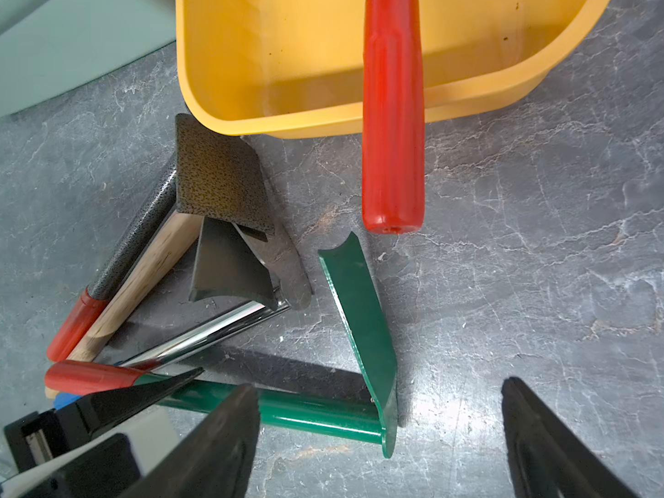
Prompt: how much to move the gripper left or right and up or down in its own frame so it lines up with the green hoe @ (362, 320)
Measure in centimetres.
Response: You'd move 1.1 cm left and 5.0 cm down.

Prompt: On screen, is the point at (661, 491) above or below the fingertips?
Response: In the shot, the point at (661, 491) is below the fingertips.

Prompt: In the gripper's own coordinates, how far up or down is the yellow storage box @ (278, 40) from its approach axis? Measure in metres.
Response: Move 0.108 m up.

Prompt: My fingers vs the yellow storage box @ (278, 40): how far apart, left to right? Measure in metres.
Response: My estimate is 0.085 m left.

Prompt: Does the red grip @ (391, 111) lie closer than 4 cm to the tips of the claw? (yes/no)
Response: no

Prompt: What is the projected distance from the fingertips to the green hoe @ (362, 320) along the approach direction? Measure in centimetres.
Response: Roughly 9.5 cm.

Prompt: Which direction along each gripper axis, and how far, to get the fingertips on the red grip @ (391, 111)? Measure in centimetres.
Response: Move 0.5 cm right, 7.4 cm up and 7.0 cm forward.

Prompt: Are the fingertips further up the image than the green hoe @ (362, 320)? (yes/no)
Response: No.

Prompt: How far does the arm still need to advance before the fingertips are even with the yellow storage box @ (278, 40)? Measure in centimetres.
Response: That'd be 23.4 cm.

